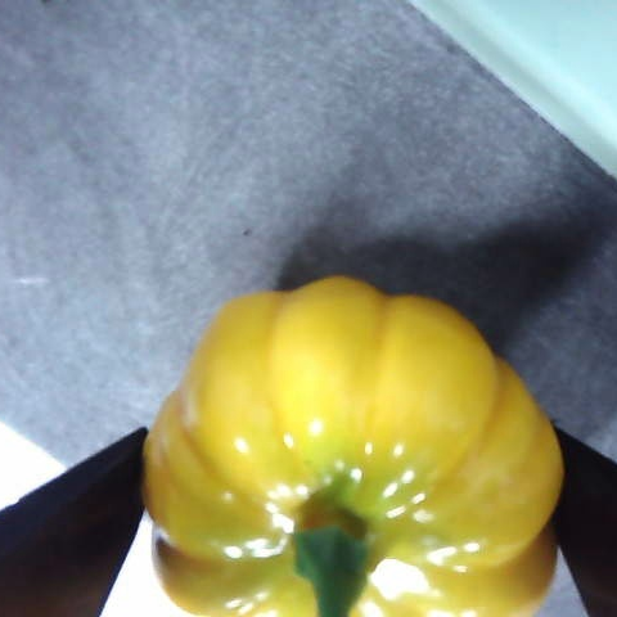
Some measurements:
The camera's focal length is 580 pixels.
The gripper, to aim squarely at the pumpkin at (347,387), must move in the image up.
